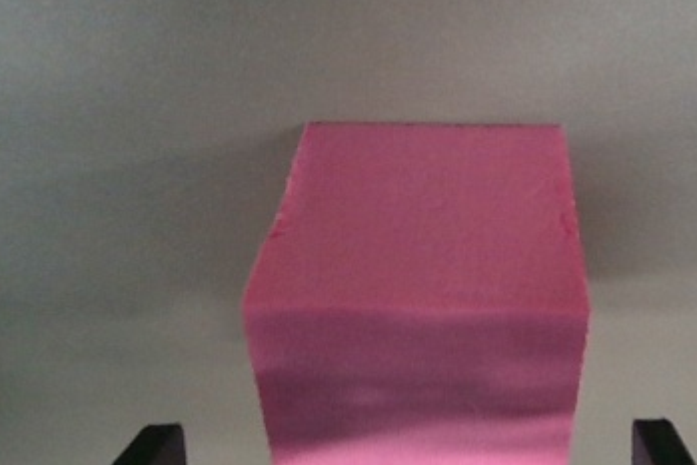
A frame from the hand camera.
In camera coordinates, the pink block seen at <418, 320> has a depth of 130 mm.
The lateral move that lines the hand up with the pink block seen at <418, 320> is 3 mm to the right.
